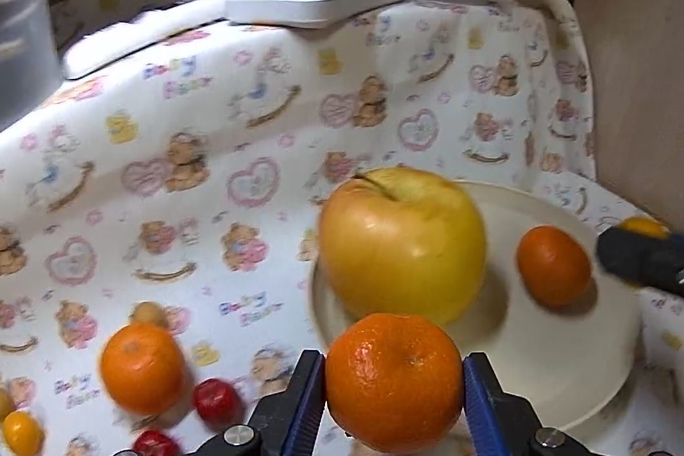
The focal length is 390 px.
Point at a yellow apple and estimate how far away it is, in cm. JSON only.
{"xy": [402, 252], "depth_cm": 17.0}
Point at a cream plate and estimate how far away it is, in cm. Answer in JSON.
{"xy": [572, 345], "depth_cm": 20.8}
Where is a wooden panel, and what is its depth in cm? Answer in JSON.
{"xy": [674, 24], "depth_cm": 22.6}
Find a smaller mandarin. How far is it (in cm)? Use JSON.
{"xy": [554, 266], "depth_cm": 20.6}
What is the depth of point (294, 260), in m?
0.26
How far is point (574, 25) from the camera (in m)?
0.29
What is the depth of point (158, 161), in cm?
19.2
